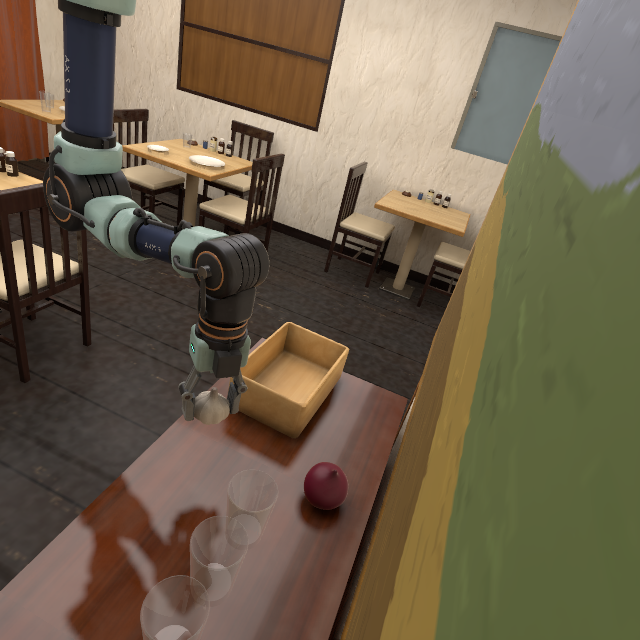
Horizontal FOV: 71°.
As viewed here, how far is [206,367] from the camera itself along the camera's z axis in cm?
58.9

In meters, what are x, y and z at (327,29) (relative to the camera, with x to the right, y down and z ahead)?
(0.057, -2.216, 3.405)

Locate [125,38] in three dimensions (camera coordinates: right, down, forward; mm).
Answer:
(-1737, -2514, 3987)

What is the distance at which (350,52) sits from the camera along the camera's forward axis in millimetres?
3397

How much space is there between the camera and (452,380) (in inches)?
7.07

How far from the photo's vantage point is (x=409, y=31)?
320.6 cm

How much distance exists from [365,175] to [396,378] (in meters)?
1.904

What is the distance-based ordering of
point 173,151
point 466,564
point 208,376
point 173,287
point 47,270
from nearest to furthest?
point 466,564 < point 47,270 < point 208,376 < point 173,287 < point 173,151

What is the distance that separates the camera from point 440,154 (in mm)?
3470

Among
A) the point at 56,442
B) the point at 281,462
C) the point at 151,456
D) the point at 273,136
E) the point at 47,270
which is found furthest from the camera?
the point at 273,136

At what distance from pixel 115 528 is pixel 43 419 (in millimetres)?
1492

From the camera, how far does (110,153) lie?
63.4 cm

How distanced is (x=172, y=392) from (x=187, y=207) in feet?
5.652

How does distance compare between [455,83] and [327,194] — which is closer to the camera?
[455,83]

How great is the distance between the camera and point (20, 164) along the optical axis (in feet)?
13.857

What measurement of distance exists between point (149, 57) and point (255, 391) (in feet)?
13.931

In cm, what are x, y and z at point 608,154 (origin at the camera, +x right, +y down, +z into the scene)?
(5.4, -3.1, 8.3)

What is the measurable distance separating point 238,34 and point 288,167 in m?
1.100

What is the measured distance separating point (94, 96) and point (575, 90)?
0.616 metres

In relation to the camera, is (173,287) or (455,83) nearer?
(173,287)

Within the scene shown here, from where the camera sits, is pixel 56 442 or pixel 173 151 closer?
pixel 56 442

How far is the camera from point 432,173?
3.548 meters

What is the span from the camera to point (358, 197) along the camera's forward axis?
12.592 ft
